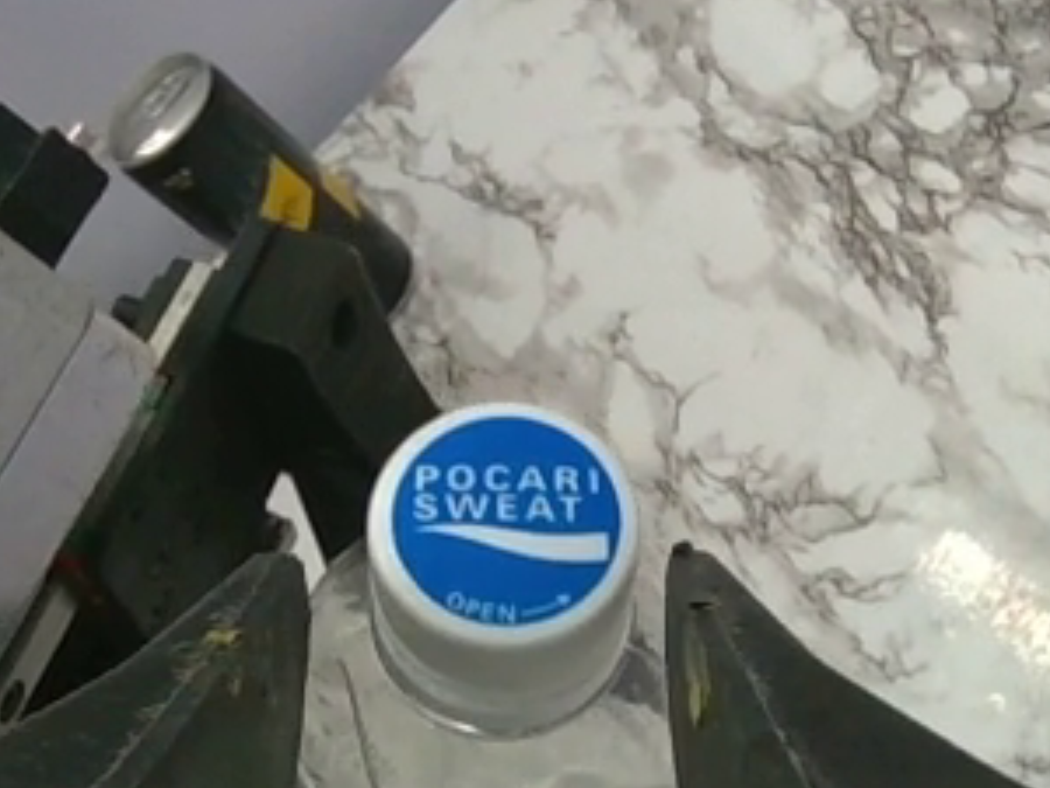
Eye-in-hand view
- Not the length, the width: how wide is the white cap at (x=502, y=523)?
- 28 millimetres
